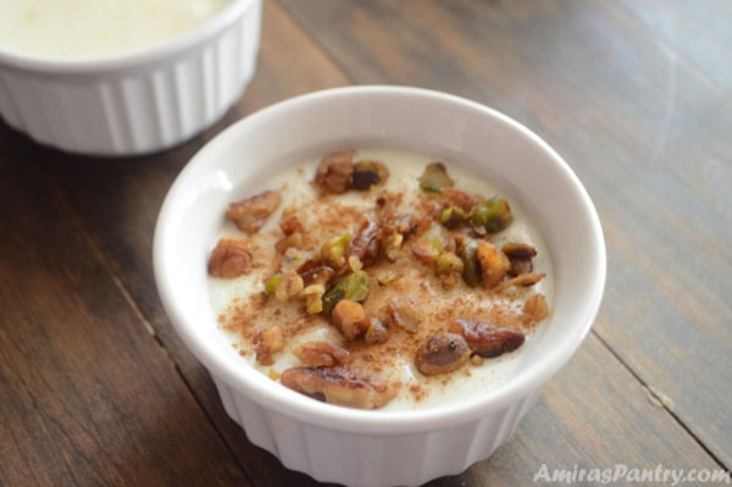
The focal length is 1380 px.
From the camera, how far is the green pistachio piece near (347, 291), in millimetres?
~295mm
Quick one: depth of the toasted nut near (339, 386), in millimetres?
~276mm
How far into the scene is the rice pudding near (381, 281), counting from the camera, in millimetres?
~299mm
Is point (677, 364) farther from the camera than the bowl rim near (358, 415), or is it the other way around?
point (677, 364)
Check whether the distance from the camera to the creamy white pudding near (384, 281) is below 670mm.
yep
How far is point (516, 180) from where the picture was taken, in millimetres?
~312mm
